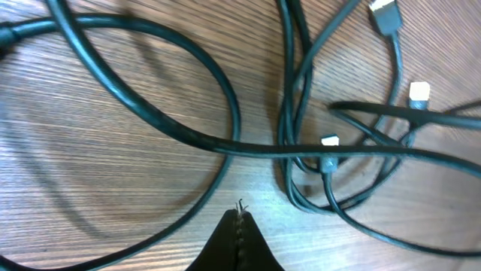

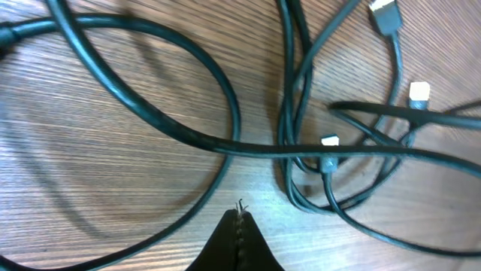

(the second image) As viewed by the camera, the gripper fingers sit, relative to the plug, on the left.
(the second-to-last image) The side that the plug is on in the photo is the right.
